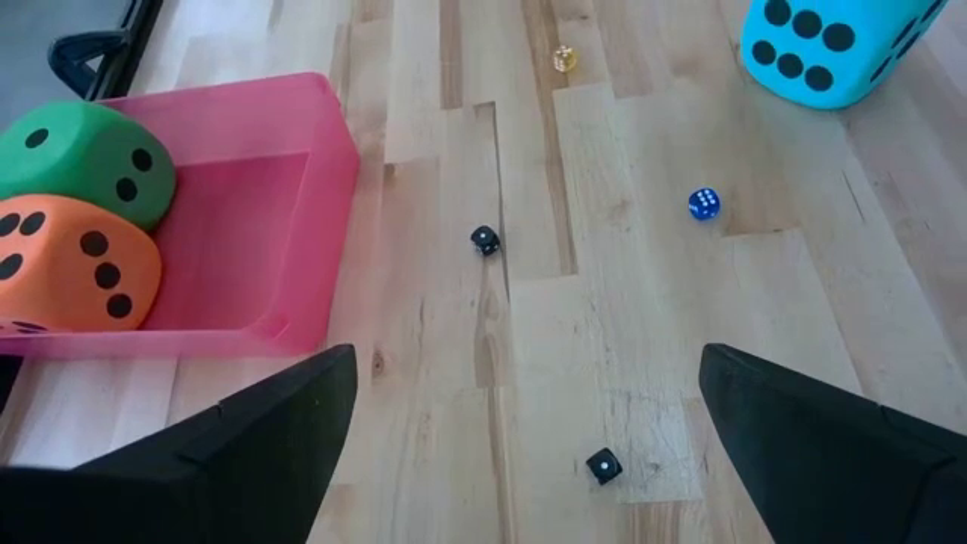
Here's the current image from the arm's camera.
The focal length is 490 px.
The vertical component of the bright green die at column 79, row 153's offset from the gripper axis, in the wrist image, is 2.3 cm up.
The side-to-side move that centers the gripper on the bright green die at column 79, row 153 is 28.2 cm left.
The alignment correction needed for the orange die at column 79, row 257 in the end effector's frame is 26.2 cm left and 3.5 cm down.
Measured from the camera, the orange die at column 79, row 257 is 29.7 cm away.
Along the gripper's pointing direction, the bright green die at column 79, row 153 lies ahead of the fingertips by 23.3 cm.
